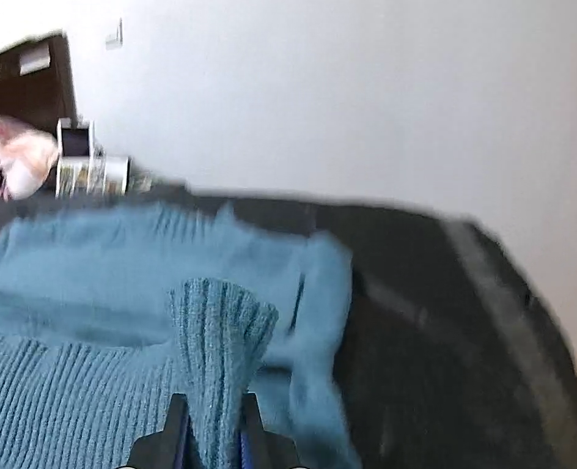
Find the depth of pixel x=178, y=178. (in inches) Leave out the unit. 49.0
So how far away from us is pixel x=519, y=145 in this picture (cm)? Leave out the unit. 81.5
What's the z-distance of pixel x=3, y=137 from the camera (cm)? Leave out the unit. 129.2
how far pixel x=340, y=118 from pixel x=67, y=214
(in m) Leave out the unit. 0.740
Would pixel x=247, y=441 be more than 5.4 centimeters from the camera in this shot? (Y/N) Y
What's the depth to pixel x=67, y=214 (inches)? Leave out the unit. 18.5
